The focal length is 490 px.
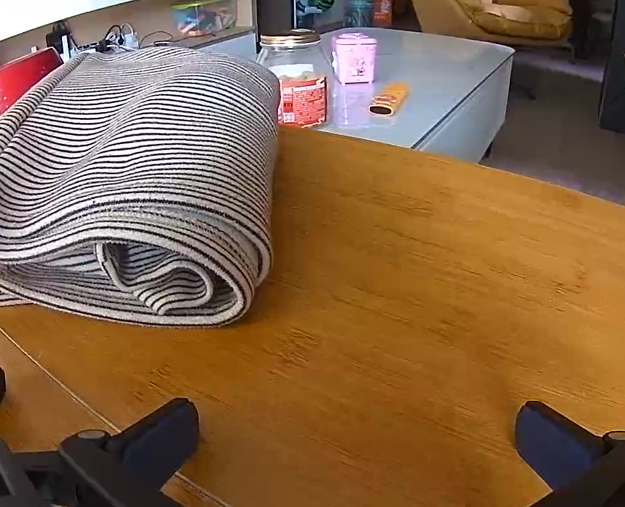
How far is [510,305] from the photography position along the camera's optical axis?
7.52 inches

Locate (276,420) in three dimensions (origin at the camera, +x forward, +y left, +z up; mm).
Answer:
(152, 12, -54)

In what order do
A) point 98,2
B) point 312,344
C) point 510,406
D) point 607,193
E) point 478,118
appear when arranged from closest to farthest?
point 510,406
point 312,344
point 478,118
point 607,193
point 98,2

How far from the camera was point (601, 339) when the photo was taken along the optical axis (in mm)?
171

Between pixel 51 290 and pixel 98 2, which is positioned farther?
pixel 98 2

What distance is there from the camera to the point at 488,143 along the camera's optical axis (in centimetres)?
124.0

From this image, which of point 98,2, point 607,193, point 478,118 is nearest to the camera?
point 478,118

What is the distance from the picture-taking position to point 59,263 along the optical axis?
183 millimetres

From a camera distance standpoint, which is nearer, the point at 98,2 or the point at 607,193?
the point at 607,193

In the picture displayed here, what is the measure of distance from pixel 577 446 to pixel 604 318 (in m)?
0.116

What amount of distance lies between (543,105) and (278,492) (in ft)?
8.042

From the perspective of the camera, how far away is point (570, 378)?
157 millimetres

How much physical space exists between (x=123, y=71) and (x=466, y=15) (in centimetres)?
196.2

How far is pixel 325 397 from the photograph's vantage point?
0.159 metres

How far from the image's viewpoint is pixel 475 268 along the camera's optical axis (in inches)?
8.42

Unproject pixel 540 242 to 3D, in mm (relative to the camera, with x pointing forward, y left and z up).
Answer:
(230, -116, 7)

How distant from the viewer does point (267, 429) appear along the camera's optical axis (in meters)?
0.149

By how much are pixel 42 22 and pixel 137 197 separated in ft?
6.700

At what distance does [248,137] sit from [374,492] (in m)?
0.160

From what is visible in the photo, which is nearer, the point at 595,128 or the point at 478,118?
the point at 478,118

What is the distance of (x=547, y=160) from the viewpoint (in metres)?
1.579

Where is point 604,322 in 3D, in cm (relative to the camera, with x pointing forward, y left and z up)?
(17.9, -12.4, -2.8)

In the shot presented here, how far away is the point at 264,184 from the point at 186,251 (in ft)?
0.191
